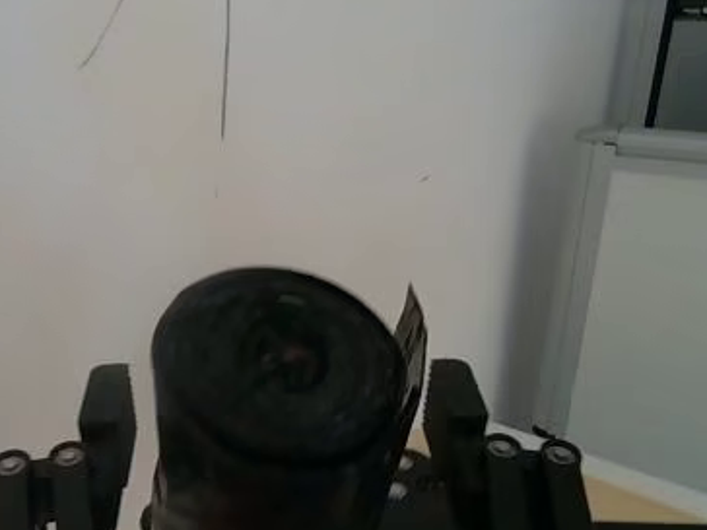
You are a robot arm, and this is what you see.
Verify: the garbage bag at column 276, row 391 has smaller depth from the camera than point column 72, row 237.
Yes.

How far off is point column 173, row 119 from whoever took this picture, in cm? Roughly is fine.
Approx. 34 cm.

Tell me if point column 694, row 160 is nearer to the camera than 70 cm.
No.

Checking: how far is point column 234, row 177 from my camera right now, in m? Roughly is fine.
Approx. 0.40 m.

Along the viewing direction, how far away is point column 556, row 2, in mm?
Approx. 903 mm.

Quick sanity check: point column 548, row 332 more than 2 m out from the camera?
No.

